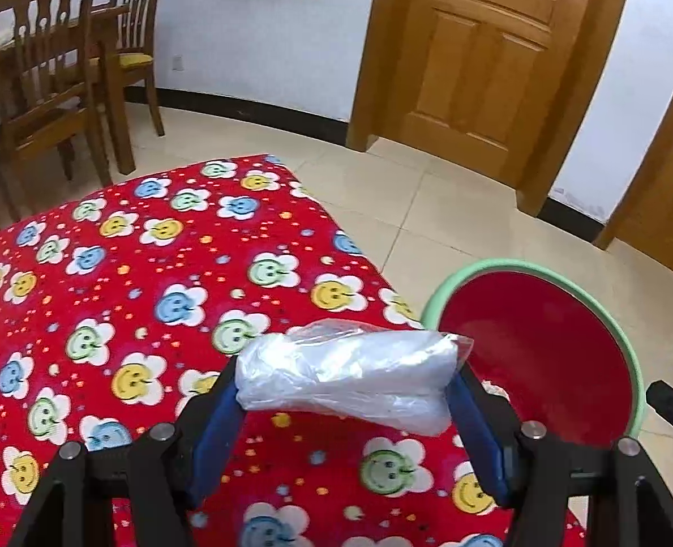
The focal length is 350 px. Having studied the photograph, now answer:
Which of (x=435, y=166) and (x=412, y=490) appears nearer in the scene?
(x=412, y=490)

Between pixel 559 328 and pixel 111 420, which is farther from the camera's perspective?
pixel 559 328

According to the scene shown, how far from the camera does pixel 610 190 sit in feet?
3.88

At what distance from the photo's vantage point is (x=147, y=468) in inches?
2.37

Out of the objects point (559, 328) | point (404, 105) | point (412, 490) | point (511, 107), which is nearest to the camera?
point (412, 490)

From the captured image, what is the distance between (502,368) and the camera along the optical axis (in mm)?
439

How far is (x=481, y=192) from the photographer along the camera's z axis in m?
1.51

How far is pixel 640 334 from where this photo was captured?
99.7cm

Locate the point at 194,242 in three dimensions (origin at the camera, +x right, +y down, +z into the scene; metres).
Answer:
(-0.115, -0.025, 0.265)

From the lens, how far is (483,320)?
0.38m

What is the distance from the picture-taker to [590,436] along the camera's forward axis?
264 millimetres

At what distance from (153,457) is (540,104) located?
176.4 cm

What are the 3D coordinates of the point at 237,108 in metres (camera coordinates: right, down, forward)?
(-0.539, -0.881, 1.670)

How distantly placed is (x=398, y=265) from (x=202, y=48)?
1.55 metres

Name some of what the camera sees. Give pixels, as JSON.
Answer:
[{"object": "crumpled clear plastic bag", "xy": [348, 373]}]

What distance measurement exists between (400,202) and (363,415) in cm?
130.6

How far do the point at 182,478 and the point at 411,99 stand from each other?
1.77 m

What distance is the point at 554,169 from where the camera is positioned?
4.108ft
